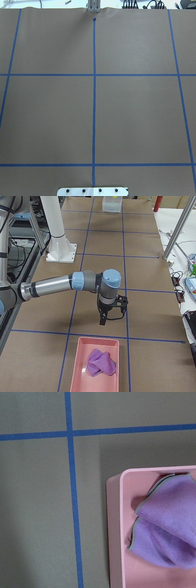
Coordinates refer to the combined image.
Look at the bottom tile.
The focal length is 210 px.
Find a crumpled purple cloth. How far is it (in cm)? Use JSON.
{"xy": [169, 528], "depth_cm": 33.2}
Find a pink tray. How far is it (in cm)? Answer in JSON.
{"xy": [115, 542], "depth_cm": 32.5}
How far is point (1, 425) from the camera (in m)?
0.351
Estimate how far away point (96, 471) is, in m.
0.372
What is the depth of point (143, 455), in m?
0.378
